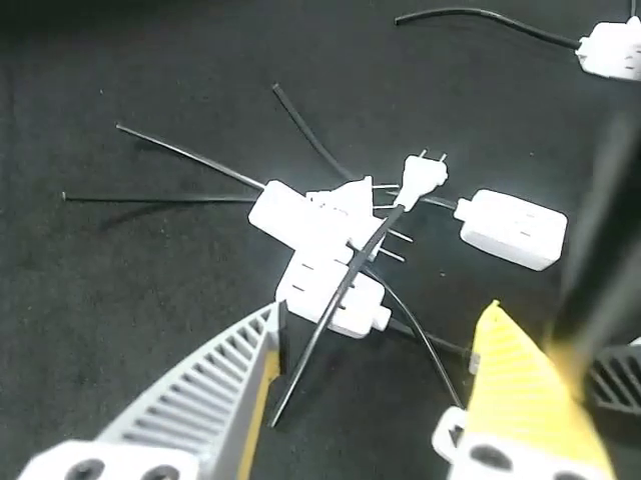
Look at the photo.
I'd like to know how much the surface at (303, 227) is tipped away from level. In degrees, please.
13 degrees
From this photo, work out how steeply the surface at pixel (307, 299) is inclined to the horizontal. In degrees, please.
4 degrees
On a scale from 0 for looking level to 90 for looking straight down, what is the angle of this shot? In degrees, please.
66 degrees
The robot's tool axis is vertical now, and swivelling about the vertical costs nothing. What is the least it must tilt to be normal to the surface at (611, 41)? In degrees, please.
28 degrees
